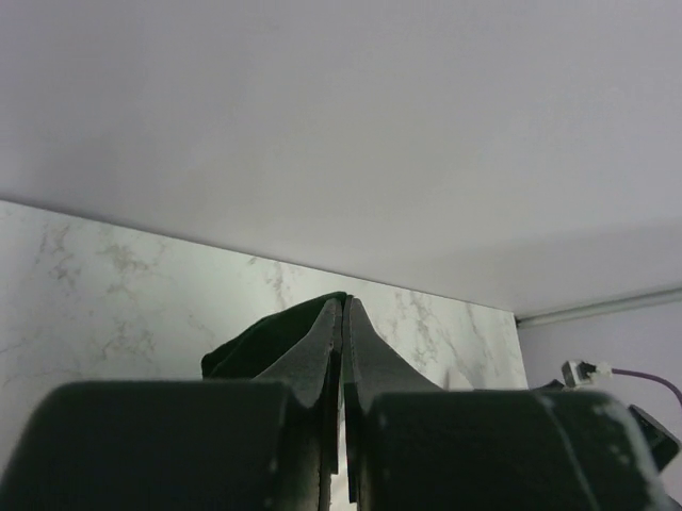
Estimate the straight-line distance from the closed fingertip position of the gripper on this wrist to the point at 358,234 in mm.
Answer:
277

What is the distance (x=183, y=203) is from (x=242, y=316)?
0.134m

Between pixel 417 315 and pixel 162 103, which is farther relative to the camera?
pixel 417 315

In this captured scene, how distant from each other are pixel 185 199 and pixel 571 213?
1.170 feet

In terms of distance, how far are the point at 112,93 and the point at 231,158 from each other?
80 mm

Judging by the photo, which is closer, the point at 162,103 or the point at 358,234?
the point at 162,103

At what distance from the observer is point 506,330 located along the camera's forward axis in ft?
2.779

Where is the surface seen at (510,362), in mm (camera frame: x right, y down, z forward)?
(323, 208, 821)

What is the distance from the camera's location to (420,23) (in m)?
0.188

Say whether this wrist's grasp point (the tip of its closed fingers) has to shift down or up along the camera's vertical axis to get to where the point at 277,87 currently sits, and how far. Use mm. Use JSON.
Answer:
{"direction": "up", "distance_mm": 108}

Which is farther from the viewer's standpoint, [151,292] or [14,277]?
[151,292]

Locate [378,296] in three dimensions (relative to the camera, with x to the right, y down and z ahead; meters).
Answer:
(0.044, 0.055, 0.582)

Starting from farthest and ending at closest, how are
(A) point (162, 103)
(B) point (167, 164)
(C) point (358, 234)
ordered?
(C) point (358, 234) → (B) point (167, 164) → (A) point (162, 103)

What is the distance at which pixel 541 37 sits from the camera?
20.0cm

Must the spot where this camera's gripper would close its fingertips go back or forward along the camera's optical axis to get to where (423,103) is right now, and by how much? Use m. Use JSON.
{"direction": "forward", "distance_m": 0.092}

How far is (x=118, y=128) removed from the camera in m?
0.242

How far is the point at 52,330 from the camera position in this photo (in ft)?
0.984

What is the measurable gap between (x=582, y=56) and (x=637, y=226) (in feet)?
1.054

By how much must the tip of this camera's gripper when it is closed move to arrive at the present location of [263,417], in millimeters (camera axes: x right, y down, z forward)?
(-5, -5, -115)

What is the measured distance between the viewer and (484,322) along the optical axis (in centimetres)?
78.6

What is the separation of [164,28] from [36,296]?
8.94 inches

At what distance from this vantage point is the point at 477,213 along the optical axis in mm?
395

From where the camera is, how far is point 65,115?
0.749 ft

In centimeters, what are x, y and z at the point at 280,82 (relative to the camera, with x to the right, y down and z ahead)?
(-3.5, -9.1, 21.7)

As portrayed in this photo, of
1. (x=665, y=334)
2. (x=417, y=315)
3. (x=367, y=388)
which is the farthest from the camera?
(x=665, y=334)

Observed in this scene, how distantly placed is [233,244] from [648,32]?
354mm

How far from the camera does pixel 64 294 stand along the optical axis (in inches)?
12.25
